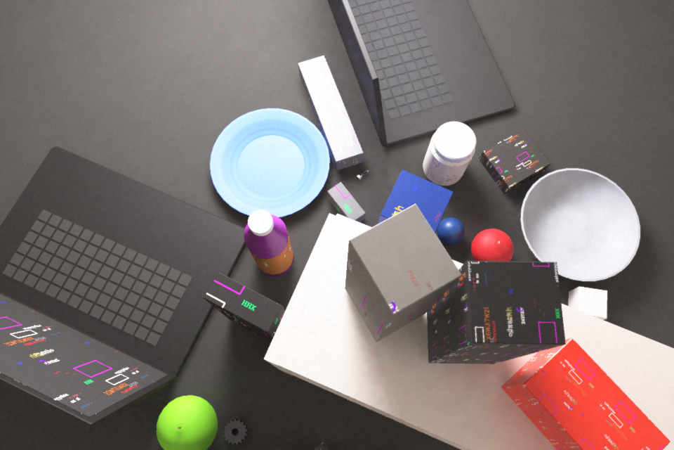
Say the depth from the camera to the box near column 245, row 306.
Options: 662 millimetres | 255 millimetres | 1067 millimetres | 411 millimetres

662 millimetres

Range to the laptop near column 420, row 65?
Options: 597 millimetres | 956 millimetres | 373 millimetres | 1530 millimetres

956 millimetres

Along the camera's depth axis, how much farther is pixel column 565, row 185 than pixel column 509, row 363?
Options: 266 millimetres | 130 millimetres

266 millimetres

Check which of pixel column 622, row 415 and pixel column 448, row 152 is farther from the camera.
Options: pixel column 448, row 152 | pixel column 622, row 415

pixel column 448, row 152

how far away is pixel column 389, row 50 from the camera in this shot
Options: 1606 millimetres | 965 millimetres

965 millimetres

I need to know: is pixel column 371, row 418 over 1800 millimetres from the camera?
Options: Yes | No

No

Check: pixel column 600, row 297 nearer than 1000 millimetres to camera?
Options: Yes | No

Yes

